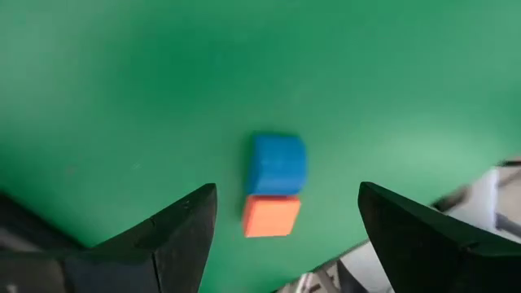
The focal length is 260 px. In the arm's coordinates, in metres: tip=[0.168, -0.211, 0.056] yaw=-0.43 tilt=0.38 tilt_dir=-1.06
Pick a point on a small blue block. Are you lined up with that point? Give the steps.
Small blue block: at (278, 167)
Going straight down, the gripper lands at: (245, 124)
Offset right in the image ≈ 0.014 m
Offset up in the image ≈ -0.020 m
Image right, in the arm's axes = (cos(yaw), sin(yaw)) = (cos(-0.43), sin(-0.43)) = (0.909, -0.417)
Image up, in the arm's axes = (-sin(yaw), cos(yaw)) = (0.417, 0.909)
Move = offset right × image right + offset up × image up = 0.014 × (0.909, -0.417) + (-0.020) × (0.417, 0.909) = (0.004, -0.024) m
Target = tip + move = (0.168, -0.211) + (0.004, -0.024) = (0.172, -0.235) m
Distance to move = √(0.004² + (-0.024)²) = 0.024 m
Lined up (within 0.02 m)? 0.024 ≥ 0.02, so no
